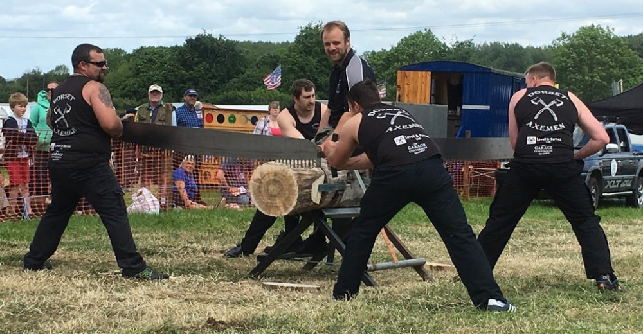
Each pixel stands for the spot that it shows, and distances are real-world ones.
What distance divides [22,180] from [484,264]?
7730mm

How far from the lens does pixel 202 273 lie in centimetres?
715

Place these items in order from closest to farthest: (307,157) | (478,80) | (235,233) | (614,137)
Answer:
(307,157) → (235,233) → (614,137) → (478,80)

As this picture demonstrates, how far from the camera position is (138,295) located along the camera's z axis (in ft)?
19.2

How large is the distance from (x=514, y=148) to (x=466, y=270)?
1481mm

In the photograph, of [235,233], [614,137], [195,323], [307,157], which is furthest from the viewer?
[614,137]

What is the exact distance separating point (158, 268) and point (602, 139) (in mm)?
3906

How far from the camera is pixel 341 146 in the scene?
225 inches

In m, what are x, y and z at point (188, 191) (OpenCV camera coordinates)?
(-2.11, 0.38, 13.09)

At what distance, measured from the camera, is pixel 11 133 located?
11.3m

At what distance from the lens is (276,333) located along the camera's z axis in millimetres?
4680

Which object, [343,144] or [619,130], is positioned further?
[619,130]

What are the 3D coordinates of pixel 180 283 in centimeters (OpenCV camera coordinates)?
(-112, 92, 652)

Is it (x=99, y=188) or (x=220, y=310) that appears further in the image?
(x=99, y=188)

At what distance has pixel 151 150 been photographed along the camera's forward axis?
1265 centimetres

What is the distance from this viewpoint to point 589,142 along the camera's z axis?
6430 mm

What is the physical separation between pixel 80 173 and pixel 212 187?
7.04m

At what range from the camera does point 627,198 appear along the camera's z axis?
650 inches

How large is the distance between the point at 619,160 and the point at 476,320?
11770 millimetres

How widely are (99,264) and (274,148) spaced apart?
2.23 metres

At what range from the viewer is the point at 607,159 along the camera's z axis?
15.3 meters

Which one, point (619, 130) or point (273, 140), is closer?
point (273, 140)

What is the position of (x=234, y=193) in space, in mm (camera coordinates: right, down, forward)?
(-1424, 426, 13461)
